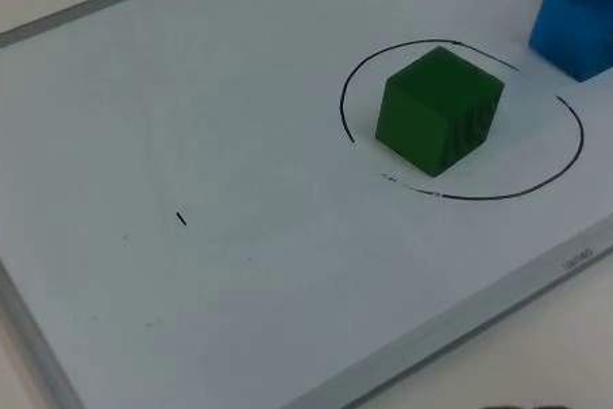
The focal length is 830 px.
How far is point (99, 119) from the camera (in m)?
0.57
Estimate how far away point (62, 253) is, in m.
0.49
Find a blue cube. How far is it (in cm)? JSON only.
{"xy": [585, 22], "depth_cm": 54.4}
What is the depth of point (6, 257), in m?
0.49
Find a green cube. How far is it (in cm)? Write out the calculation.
Pixel: (439, 110)
Edges: (405, 160), (465, 60)
Apparent span = √((465 − 405)² + (160 − 60)²) = 117 px
Actual span ≈ 6.8 cm
Depth = focal length × actual span / apparent span = 830 × 6.8 / 117 = 48.2 cm
